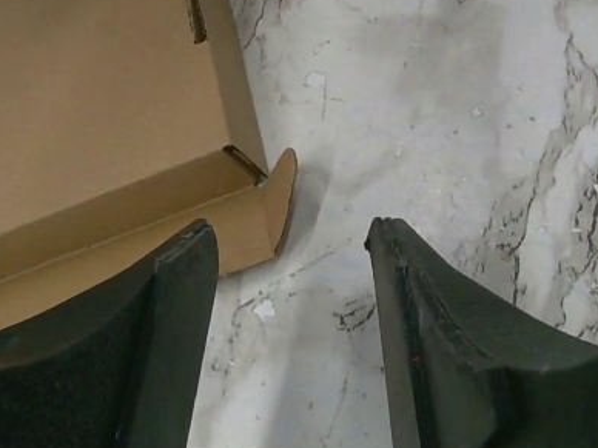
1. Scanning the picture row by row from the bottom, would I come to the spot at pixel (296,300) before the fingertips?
yes
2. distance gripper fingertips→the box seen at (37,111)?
about 11.1 centimeters
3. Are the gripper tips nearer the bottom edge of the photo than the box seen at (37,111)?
yes
